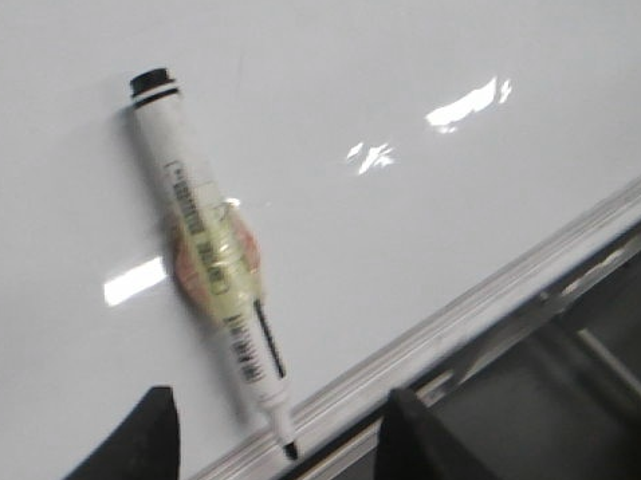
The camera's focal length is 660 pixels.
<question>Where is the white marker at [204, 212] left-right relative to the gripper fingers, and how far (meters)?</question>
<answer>left by 0.024 m</answer>
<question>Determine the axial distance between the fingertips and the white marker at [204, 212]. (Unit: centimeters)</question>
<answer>11.1 cm</answer>
